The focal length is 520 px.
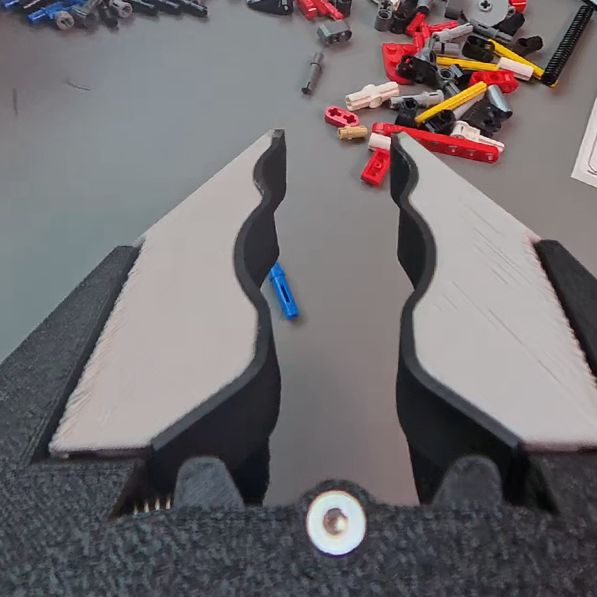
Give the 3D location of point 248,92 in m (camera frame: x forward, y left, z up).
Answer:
(0.218, 0.022, 0.092)

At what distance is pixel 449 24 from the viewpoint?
235 millimetres

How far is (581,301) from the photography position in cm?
8.1

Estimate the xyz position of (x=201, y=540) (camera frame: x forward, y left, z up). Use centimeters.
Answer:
(5.7, 0.9, -2.2)

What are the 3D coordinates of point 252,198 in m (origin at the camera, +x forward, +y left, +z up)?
(0.105, 0.009, 0.021)

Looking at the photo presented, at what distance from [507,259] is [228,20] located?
0.674ft

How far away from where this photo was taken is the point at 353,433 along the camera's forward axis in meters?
0.174

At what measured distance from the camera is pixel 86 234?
0.633ft

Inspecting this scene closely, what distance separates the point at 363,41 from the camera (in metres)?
0.232

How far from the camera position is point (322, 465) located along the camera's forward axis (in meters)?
0.171

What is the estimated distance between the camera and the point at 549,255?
0.089 meters

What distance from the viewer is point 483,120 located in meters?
0.211

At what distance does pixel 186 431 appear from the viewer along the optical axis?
0.070 metres
